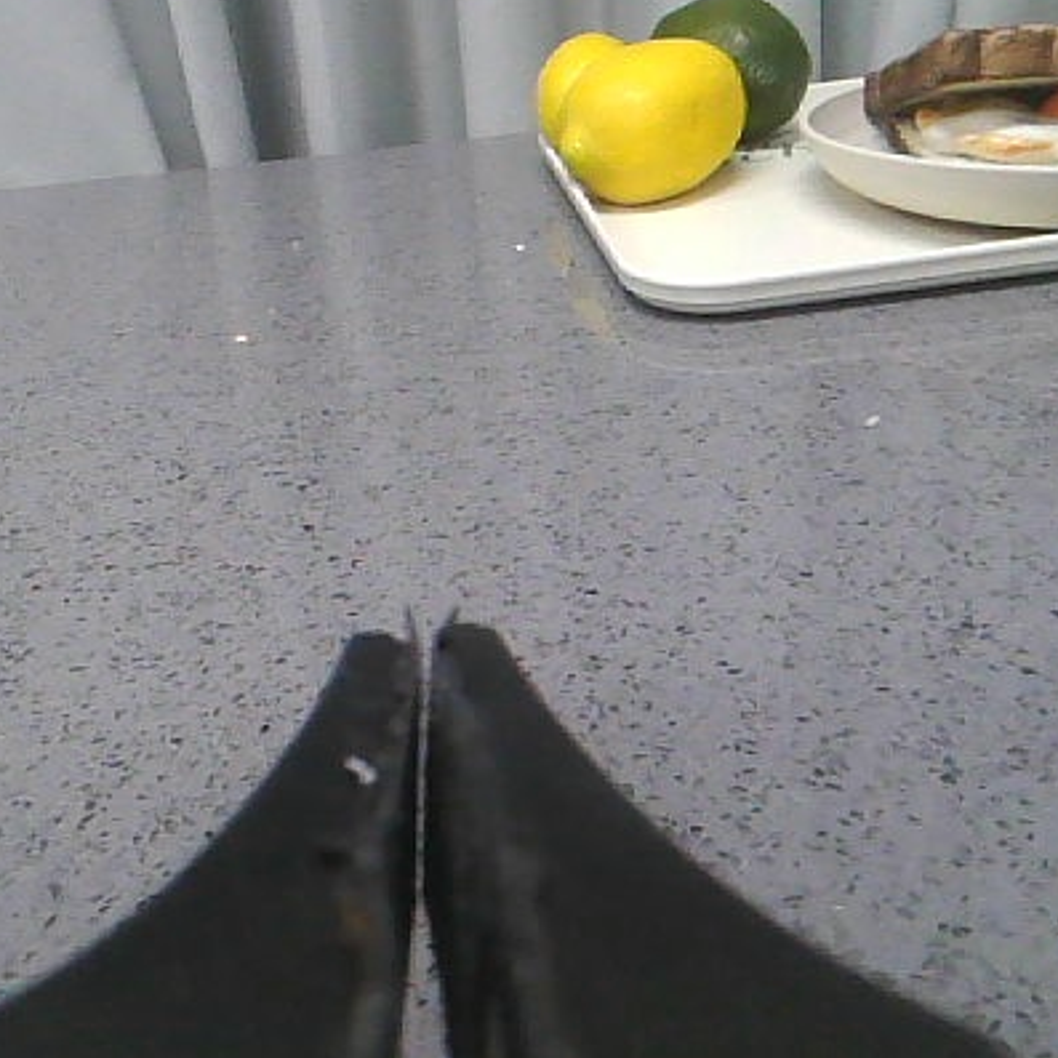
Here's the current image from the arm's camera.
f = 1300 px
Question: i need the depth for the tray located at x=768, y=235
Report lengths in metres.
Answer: 0.484 metres

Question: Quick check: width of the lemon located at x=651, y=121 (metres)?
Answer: 0.074 metres

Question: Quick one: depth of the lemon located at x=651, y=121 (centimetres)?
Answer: 50.7 centimetres

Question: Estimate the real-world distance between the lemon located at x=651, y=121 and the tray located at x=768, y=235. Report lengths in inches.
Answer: 2.6 inches

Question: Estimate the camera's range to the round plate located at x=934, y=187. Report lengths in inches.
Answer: 17.6 inches

